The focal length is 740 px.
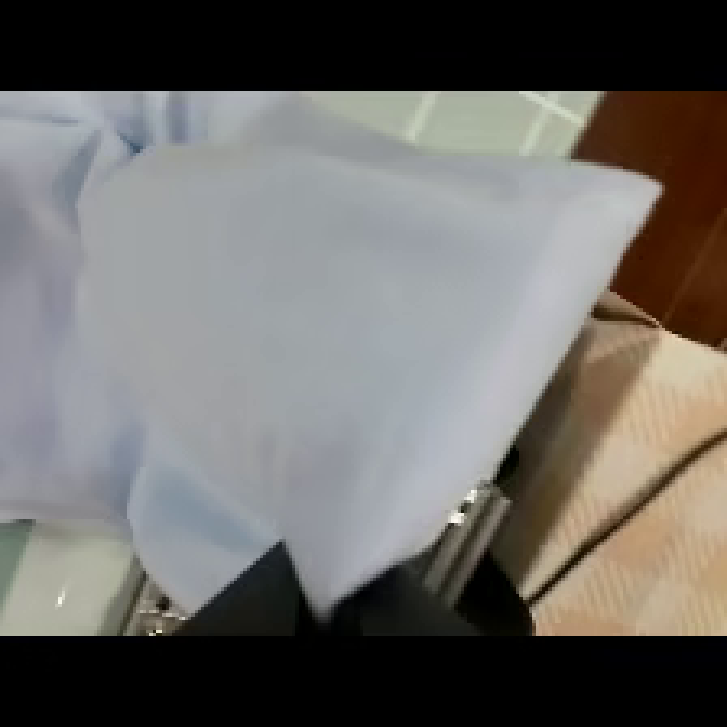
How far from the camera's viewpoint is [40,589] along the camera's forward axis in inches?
14.28

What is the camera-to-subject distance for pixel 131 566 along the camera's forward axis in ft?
1.216

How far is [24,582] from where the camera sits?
360 mm

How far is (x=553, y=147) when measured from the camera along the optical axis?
364mm

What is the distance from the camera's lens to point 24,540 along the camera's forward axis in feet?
1.162

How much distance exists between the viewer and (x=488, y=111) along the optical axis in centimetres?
35.4

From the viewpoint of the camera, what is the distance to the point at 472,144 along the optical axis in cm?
35.6

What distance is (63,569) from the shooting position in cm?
36.3

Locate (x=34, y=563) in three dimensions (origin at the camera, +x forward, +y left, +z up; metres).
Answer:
(0.359, 0.135, -0.076)

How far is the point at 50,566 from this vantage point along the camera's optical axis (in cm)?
36.1

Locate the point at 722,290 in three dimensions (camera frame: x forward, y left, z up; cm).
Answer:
(143.2, -77.9, 22.0)
